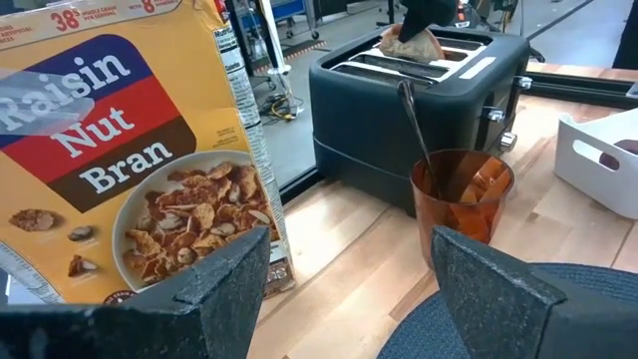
Q1. How far do you reckon the orange cup located at [461, 189] is from the dark spoon located at [417, 126]? Give it in cm. No need to be exact. Number only.
A1. 9

Q2. Compute the norm of the vector from the spot at pixel [228, 121] to the spot at pixel [554, 106]. Give it in cm. No need to be exact. Number only.
A2. 60

Q3. whats closer to the camera the orange cup located at [461, 189] or the spot at pixel [554, 106]
A3. orange cup located at [461, 189]

Q4. Determine the distance from the spot at pixel [468, 49] to the spot at pixel [388, 263]. Give it in cm. No need to be exact. Number only.
A4. 31

